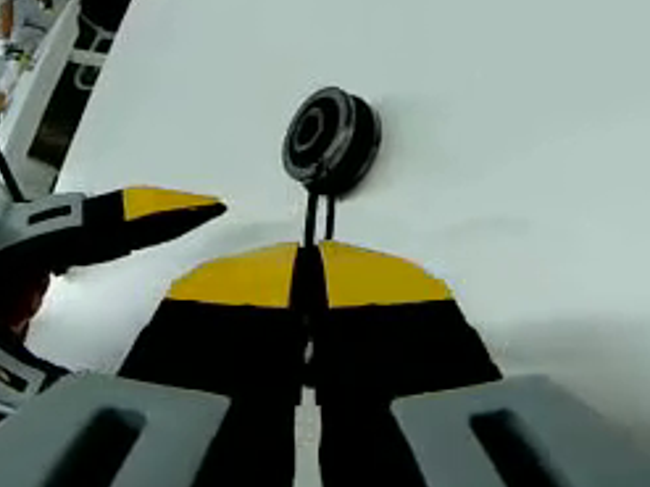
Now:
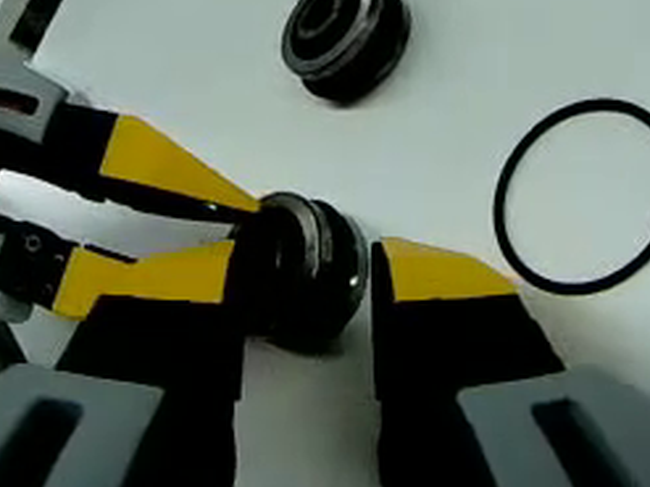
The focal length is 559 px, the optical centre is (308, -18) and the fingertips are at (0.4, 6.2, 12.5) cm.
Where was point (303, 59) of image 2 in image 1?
[299, 167]
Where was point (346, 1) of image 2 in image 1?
[327, 119]
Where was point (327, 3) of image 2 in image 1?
[314, 121]
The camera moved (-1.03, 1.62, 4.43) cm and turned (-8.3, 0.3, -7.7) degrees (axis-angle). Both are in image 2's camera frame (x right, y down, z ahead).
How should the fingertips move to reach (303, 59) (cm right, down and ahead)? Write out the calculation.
Match in image 1: (299, 167)
Lens distortion: small
With the camera's turn undone = (299, 167) rotated by (8.3, -0.3, 7.7) degrees = (278, 78)
Shift in x = 278 - 303 = -25 px
Pixels from centre = 278 - 308 = -30 px
Depth = (focal length * move right - pixels from centre * move ahead) / shift = (559 * (-1.03) - (-30) * 4.43) / (-25) = (-575.77 - (-132.9)) / (-25) = -442.87 / (-25) = 17.7 cm
Right of the camera = (x - centre x) * depth / focal length = (303 - 308) * 17.7 / 559 = -0.2 cm
Down from the camera = (y - centre y) * depth / focal length = (59 - (-18)) * 17.7 / 559 = 2.4 cm
Offset = (right, down, depth) - fingertips = (-0.2, 2.4, 17.7) - (0.4, 6.2, 12.5) = (-0.6, -3.8, 5.2) cm
If I closed now, would that point be between the fingertips? no
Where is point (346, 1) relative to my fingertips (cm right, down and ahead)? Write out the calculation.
Match in image 1: (327, 119)
Lens distortion: small
With the camera's turn undone = (327, 119) rotated by (8.3, -0.3, 7.7) degrees = (311, 37)
Shift in y = 37 - 1 = 36 px
Pixels from centre = 37 - (-18) = 55 px
Depth = (focal length * move down - pixels from centre * move ahead) / shift = (559 * 1.62 - 55 * 4.43) / 36 = (905.58 - 243.65) / 36 = 661.93 / 36 = 18.4 cm
Right of the camera = (x - centre x) * depth / focal length = (346 - 308) * 18.4 / 559 = 1.3 cm
Down from the camera = (y - centre y) * depth / focal length = (1 - (-18)) * 18.4 / 559 = 0.6 cm
Offset = (right, down, depth) - fingertips = (1.3, 0.6, 18.4) - (0.4, 6.2, 12.5) = (0.9, -5.6, 5.9) cm
If I closed now, would that point be between the fingertips? no
